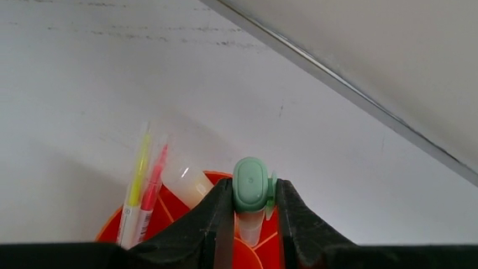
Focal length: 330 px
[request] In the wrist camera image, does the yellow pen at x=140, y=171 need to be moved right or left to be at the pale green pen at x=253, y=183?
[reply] Right
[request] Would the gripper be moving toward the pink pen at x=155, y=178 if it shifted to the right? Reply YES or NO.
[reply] NO
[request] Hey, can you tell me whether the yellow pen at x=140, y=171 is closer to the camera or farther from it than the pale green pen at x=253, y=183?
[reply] Farther
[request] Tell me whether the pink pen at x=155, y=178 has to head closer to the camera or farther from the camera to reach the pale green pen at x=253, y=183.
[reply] Closer
